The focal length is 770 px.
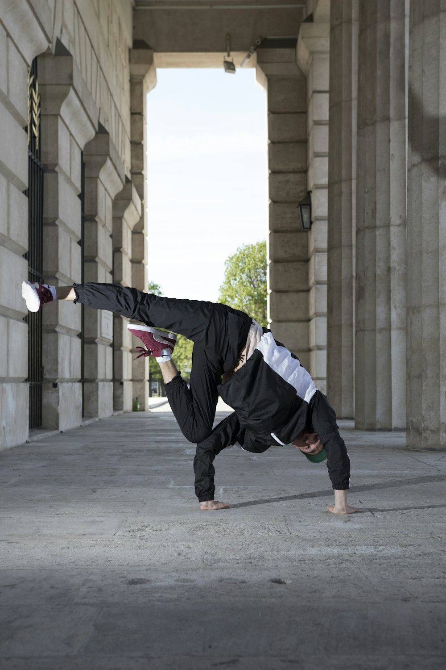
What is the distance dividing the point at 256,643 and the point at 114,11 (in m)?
20.1

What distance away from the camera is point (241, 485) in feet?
21.7

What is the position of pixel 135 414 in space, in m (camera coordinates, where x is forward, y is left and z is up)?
(21.16, 2.42, -2.20)

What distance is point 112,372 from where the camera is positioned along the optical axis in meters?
20.6

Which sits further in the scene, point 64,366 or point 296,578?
point 64,366

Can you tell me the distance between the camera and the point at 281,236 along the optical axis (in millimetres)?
22594

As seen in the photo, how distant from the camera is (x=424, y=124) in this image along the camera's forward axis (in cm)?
955

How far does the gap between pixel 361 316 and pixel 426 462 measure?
5512 mm

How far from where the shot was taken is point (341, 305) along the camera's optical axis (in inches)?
677

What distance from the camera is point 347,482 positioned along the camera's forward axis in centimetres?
504

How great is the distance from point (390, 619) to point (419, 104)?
8096 millimetres

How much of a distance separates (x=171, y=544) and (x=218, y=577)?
748mm

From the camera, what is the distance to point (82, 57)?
15.5 metres

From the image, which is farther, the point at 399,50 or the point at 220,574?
the point at 399,50

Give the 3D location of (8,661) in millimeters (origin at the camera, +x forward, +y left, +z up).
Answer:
(2479, 695, -1054)

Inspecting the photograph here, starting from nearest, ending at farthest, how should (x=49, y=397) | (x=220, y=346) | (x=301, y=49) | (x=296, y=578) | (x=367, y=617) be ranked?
1. (x=367, y=617)
2. (x=296, y=578)
3. (x=220, y=346)
4. (x=49, y=397)
5. (x=301, y=49)

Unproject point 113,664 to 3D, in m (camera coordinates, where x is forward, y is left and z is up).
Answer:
(2.45, 0.35, -1.05)

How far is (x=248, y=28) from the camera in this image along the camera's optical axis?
23.5 metres

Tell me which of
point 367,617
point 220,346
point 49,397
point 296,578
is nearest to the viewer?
point 367,617

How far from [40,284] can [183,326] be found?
3.27 feet

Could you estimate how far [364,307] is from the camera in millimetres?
13492

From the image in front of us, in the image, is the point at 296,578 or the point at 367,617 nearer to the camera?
the point at 367,617

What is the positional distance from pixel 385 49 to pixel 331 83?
4.69 metres
